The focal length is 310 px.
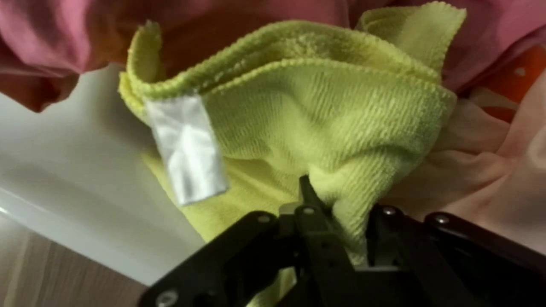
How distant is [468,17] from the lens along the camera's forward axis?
170 mm

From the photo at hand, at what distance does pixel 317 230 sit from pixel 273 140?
0.05 metres

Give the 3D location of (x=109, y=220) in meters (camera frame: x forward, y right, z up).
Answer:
(0.149, -0.078, -0.031)

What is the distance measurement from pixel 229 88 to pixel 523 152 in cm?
14.9

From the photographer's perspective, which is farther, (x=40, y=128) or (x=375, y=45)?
(x=40, y=128)

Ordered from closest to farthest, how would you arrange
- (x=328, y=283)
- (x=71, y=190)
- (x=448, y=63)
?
(x=328, y=283), (x=71, y=190), (x=448, y=63)

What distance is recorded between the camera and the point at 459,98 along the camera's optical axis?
16.9 cm

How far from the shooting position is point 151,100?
10.4cm

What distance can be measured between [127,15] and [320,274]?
0.11 meters

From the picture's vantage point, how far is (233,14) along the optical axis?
0.416 ft

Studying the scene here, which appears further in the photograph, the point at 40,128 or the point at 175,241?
the point at 40,128

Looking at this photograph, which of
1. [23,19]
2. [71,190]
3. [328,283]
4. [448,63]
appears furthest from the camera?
[448,63]

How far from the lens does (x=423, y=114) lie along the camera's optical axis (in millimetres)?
115

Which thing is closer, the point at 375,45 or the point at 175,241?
the point at 375,45

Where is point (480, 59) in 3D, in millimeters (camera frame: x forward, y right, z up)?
(157, 103, 48)

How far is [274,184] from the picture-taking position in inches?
6.50

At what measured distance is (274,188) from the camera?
0.542 feet

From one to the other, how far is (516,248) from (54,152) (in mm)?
213

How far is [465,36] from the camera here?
6.67 inches

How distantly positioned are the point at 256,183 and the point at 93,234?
7.9 cm

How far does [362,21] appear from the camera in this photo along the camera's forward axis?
0.17 metres

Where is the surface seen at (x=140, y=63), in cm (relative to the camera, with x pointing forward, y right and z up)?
(11.4, -4.9, 3.3)

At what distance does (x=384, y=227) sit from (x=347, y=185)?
0.02 m
